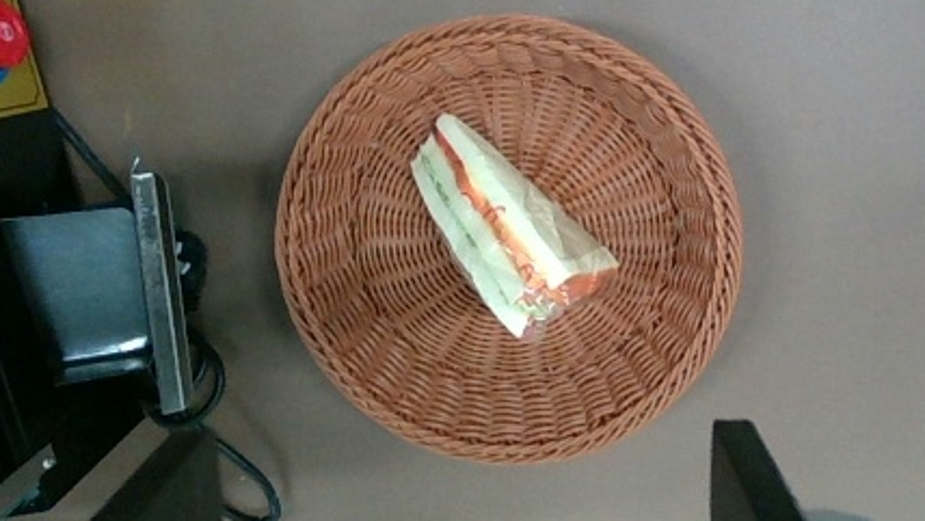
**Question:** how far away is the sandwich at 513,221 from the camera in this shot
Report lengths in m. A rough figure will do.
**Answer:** Approx. 0.48 m.

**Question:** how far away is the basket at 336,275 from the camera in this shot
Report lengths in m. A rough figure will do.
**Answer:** Approx. 0.56 m.

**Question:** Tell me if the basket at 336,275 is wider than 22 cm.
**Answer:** Yes.

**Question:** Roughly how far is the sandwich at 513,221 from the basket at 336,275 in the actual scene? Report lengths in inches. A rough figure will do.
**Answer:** Approx. 6 in.

